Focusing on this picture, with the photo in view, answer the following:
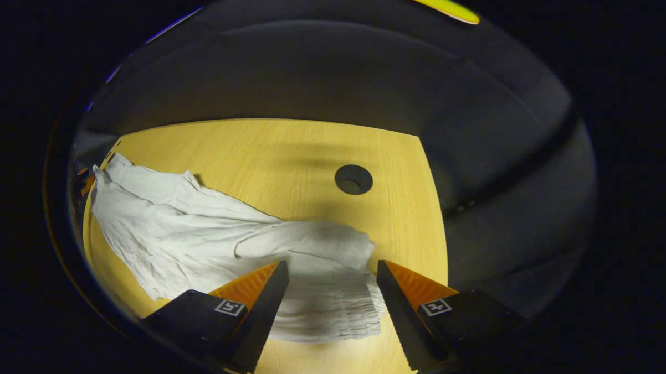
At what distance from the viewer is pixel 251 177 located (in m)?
0.240

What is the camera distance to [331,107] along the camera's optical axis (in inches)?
10.30

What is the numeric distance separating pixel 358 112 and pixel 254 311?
0.309 meters

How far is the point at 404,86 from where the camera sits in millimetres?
193

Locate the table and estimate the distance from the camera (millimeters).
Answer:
(283,152), 272 millimeters

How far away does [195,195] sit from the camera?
0.636 feet

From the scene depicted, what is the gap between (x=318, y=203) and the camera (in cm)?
22.3

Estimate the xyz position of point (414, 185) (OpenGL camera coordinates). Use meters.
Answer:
(0.123, 0.004, -0.248)

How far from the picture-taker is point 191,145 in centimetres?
27.3

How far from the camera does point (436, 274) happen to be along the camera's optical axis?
0.171 metres

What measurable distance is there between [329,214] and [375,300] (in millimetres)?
130

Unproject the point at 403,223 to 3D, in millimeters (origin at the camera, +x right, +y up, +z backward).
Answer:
(91, -53, -213)

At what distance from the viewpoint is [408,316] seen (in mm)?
67

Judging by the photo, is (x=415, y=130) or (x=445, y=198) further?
(x=445, y=198)

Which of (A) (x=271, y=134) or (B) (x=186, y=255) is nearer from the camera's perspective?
(B) (x=186, y=255)

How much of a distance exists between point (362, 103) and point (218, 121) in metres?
0.315

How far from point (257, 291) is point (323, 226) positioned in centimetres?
11.5

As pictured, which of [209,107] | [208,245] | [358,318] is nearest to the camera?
[358,318]

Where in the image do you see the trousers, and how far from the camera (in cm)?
[195,235], 17.1 cm
